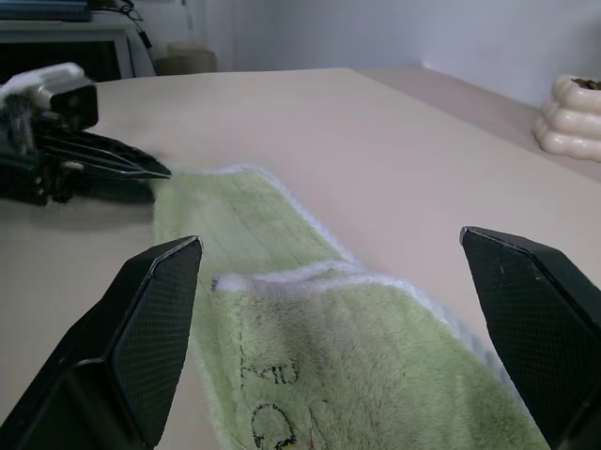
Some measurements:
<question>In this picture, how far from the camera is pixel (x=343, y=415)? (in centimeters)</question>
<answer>15 cm.</answer>
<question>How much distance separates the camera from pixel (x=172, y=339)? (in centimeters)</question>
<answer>8 cm.</answer>
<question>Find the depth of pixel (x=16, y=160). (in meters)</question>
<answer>0.22 m.</answer>
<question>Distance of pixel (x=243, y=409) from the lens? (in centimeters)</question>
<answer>14 cm.</answer>
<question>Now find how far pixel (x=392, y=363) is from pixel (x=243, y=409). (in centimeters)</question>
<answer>7 cm.</answer>
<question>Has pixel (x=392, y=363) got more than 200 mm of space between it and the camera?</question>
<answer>Nope.</answer>
